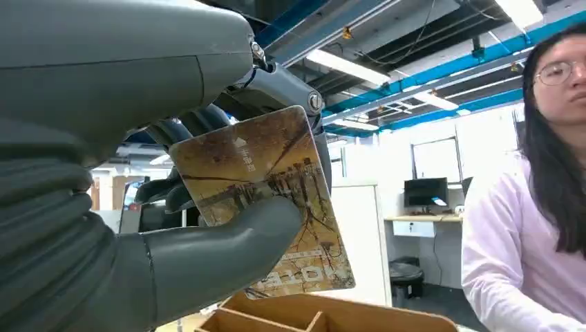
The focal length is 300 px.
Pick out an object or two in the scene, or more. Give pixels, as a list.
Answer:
- card (265, 194)

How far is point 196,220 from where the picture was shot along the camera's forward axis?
1.00 metres

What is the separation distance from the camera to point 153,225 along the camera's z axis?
3.506 feet

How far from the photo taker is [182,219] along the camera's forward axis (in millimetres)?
982
